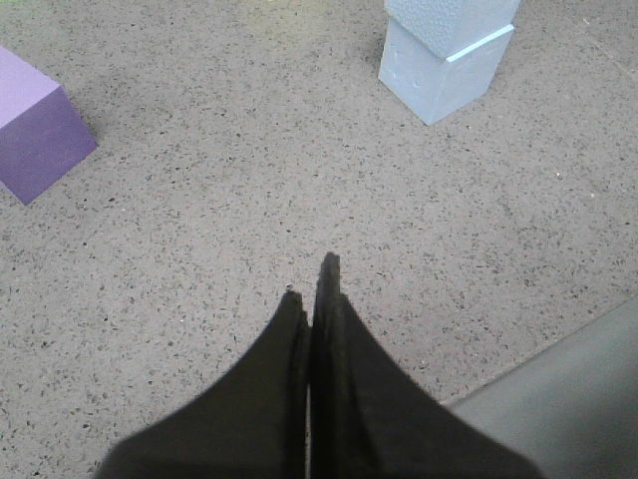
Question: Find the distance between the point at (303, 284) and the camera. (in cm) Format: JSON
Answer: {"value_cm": 29.3}

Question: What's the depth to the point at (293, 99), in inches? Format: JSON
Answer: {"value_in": 14.4}

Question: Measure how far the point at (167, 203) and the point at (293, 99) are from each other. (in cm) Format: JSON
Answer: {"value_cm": 12.2}

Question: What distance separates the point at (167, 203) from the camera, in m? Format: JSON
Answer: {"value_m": 0.318}

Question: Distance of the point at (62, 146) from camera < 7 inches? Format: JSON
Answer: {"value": false}

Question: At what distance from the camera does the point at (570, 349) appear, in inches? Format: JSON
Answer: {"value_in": 11.1}

